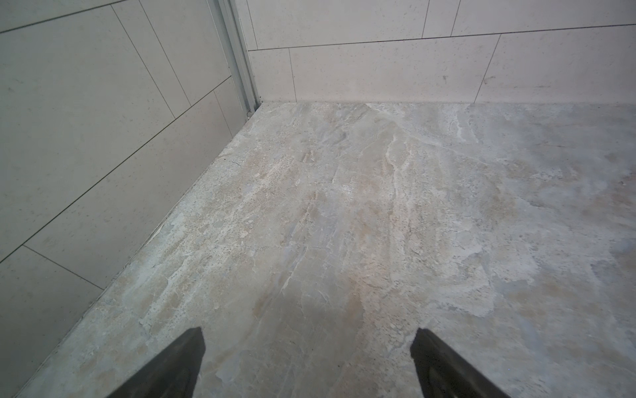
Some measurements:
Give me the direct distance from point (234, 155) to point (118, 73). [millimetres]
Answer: Around 144 millimetres.
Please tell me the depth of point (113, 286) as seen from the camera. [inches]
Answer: Around 8.2 inches.
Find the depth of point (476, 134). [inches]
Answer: Around 10.7 inches.
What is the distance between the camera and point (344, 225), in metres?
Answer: Around 0.212 metres.
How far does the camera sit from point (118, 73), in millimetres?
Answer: Around 241 millimetres.
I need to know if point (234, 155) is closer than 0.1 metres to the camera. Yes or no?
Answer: No.
